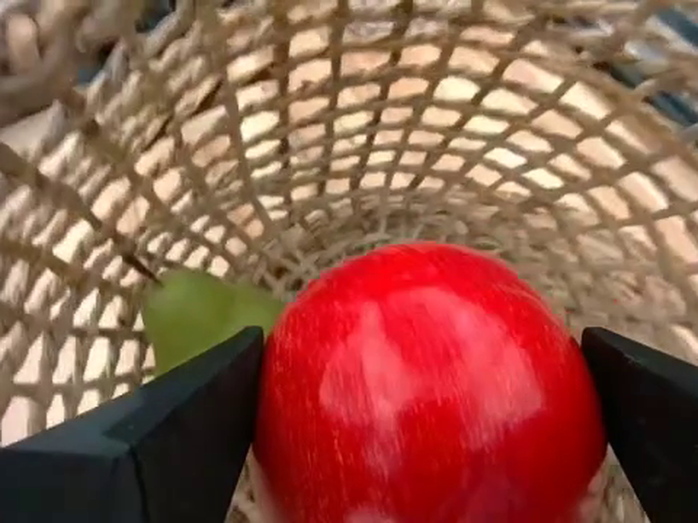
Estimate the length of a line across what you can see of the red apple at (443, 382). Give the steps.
Actual size ≈ 6.5 cm
Endpoints: (262, 382), (591, 382)
Size in pixels = 591 - 262 = 329 px
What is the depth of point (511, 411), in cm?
7.9
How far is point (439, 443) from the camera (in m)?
0.08
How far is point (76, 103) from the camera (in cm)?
13.4
